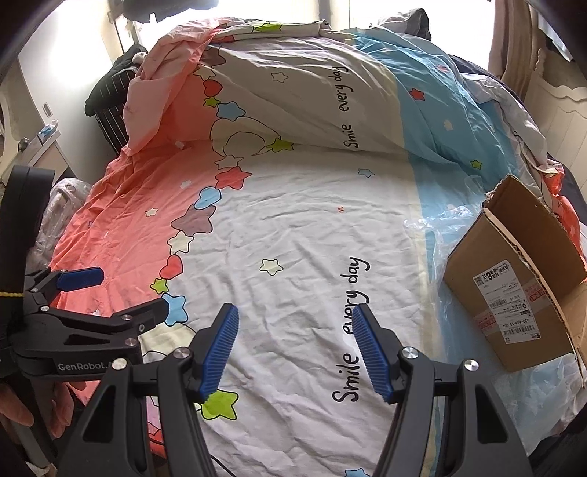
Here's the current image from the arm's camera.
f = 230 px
### does the camera sit more than 200 millimetres from the surface at (119, 195)
Reply YES or NO.
YES

### Check if the surface at (300, 344) is closer to camera than the folded quilt at pixel (312, 95). Reply YES or NO.
YES

### I'm trying to tell which is farther from the camera, the surface at (414, 186) or the surface at (172, 380). Reply in plain English.
When the surface at (414, 186) and the surface at (172, 380) are compared by camera distance, the farther is the surface at (414, 186).

### At what distance from the camera does the surface at (312, 114) appear in mm? Reply in plain English.
The surface at (312, 114) is at a depth of 412 millimetres.

### Could you tell me how far apart the surface at (172, 380) and the folded quilt at pixel (312, 95) really are in mm? Reply in plain English.
The segment joining the surface at (172, 380) and the folded quilt at pixel (312, 95) has a length of 498 millimetres.

### I'm wondering how far the surface at (269, 86) is from the surface at (312, 114). (Unit: mm) Reply in plain English.
The surface at (312, 114) and the surface at (269, 86) are 116 millimetres apart.

### At what distance from the camera does the surface at (358, 144) appear in mm? Reply in plain English.
The surface at (358, 144) sits 449 millimetres from the camera.

### Distance from the surface at (414, 186) to the surface at (358, 144) in mm? Reply in plain English.
The direct distance between the surface at (358, 144) and the surface at (414, 186) works out to 154 millimetres.

